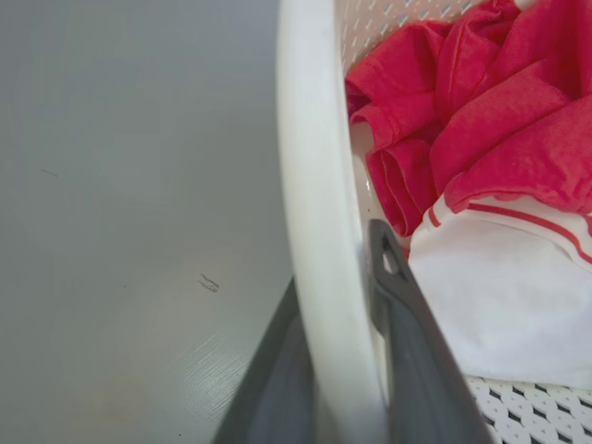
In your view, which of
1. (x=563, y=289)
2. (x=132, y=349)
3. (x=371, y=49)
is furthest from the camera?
(x=132, y=349)

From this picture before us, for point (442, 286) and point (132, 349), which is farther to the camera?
point (132, 349)

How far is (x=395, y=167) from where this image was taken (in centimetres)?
17.9

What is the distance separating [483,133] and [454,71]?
35 millimetres

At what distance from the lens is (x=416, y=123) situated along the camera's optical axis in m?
0.173

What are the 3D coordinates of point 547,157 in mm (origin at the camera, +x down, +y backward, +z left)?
(-27, -128, -102)

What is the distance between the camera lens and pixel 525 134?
13.4 centimetres

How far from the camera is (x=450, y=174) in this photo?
0.160m

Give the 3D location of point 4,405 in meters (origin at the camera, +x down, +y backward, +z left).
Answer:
(0.145, -0.291, 0.230)

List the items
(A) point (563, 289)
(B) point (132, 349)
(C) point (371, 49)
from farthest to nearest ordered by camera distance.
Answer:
(B) point (132, 349)
(C) point (371, 49)
(A) point (563, 289)

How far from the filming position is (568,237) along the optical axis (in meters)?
0.141

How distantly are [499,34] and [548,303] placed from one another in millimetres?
131

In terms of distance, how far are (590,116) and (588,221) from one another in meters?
0.047

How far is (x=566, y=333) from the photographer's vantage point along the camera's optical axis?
14.8 centimetres

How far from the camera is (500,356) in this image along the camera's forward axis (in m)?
0.159

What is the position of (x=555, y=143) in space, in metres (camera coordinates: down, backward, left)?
(-0.032, -0.127, -0.106)

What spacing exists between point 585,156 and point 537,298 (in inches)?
2.66

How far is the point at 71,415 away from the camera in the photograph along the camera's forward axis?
0.298 metres

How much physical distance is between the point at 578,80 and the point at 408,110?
7.6cm

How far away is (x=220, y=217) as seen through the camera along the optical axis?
0.266 metres

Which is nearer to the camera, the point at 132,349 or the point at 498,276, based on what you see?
the point at 498,276

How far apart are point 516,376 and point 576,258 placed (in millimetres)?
65

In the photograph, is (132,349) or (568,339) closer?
(568,339)
